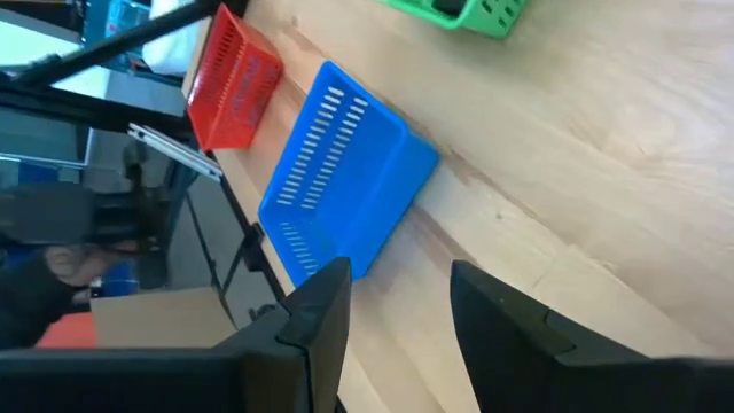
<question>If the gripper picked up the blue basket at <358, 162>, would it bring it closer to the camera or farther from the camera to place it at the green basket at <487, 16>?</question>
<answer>closer</answer>
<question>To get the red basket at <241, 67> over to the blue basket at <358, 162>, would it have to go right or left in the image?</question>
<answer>right</answer>
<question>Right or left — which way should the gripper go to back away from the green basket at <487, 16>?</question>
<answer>left</answer>
